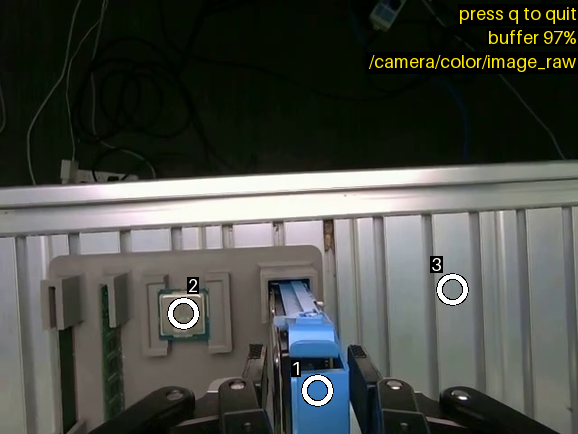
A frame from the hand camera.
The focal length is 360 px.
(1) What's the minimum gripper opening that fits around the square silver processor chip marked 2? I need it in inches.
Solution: 1.4 in
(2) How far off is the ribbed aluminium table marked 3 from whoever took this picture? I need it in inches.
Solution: 11.5 in
